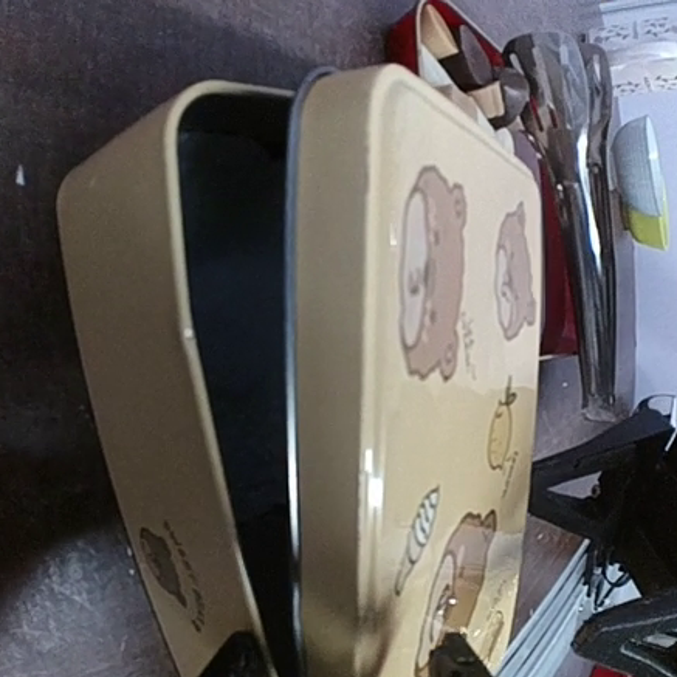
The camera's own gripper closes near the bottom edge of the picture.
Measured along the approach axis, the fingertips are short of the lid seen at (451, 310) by 4 cm.
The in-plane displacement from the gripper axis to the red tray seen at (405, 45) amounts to 2 cm to the right and 14 cm up.
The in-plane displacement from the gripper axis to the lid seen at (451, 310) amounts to 2 cm to the right and 6 cm up.
